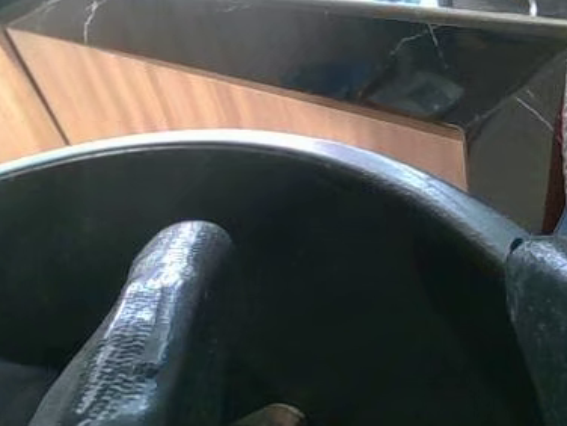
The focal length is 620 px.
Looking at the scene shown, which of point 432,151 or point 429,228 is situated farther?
point 432,151

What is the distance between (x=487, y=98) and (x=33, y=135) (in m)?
0.871

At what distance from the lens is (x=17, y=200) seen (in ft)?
0.799

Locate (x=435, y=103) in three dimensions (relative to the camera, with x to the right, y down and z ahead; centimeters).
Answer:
(11.3, -8.1, 44.8)

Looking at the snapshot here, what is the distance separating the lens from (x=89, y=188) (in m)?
0.236

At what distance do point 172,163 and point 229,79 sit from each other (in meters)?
0.478

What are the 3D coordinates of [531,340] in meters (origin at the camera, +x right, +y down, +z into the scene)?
(0.036, 0.018, 0.087)

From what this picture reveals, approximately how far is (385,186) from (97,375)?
0.110 metres

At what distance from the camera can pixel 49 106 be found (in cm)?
106.7

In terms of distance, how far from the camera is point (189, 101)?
30.66 inches

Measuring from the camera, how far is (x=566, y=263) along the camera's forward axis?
0.080 m

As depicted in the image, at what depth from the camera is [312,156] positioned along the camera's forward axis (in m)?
0.182

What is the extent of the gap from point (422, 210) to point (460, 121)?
0.309m

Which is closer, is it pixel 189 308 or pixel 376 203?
pixel 189 308

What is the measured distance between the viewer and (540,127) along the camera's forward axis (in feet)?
1.294

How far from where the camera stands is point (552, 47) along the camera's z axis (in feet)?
1.178

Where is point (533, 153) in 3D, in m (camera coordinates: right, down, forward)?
(0.171, -0.041, 0.410)

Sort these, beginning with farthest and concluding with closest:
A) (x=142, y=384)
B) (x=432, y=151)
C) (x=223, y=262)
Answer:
1. (x=432, y=151)
2. (x=223, y=262)
3. (x=142, y=384)

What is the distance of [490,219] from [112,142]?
5.79 inches

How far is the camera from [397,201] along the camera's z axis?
0.521 feet

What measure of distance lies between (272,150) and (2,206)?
11.9cm

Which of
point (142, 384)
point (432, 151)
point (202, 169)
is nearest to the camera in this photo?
point (142, 384)

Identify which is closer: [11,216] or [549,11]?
[11,216]
